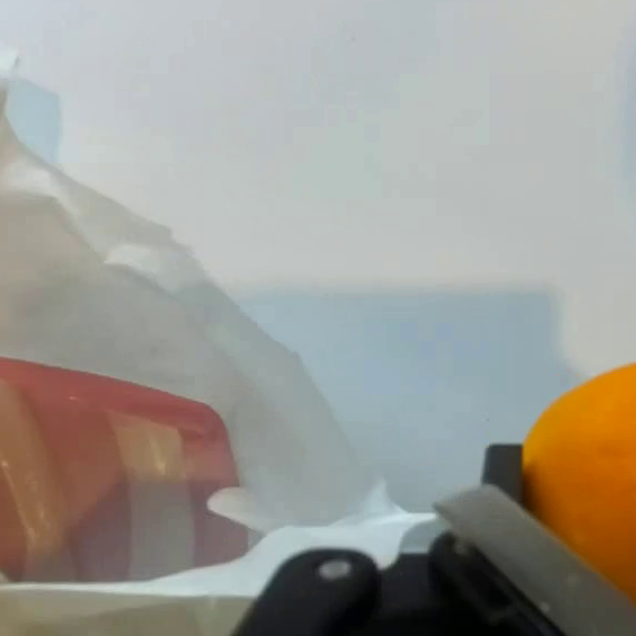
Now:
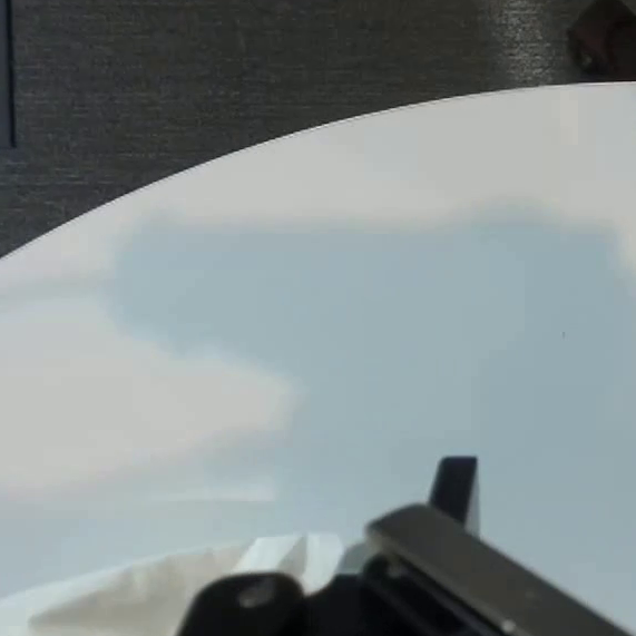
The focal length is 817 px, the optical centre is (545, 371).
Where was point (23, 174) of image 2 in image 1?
out of view
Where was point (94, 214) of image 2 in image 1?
out of view
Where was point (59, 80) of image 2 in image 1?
out of view
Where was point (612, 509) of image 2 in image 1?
[340, 228]
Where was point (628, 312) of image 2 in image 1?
[426, 53]
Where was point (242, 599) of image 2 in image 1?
on the gripper
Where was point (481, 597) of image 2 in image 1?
on the gripper
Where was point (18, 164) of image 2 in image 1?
out of view
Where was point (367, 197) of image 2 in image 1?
out of view
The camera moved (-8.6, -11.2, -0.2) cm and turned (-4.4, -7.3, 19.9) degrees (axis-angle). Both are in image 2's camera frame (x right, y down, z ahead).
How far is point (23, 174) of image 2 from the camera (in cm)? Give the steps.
In image 1: out of view, so can't triangulate
Estimated depth ≈ 113.6 cm
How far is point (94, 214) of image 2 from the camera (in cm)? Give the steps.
In image 1: out of view, so can't triangulate
Estimated depth ≈ 33.2 cm
